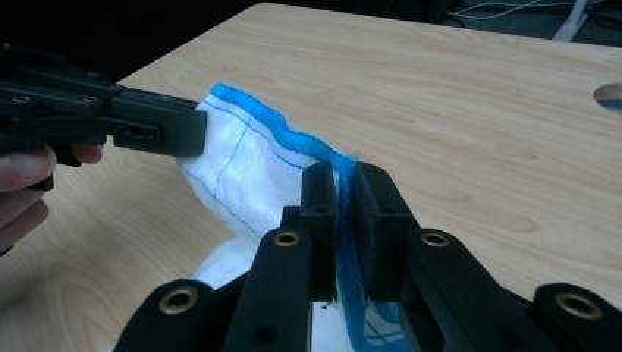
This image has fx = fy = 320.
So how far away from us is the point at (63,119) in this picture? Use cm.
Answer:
13
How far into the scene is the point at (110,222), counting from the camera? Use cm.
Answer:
27
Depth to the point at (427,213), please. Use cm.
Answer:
22
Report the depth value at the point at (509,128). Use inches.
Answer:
10
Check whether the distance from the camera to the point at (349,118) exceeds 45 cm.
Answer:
No.
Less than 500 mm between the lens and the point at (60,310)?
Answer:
Yes.
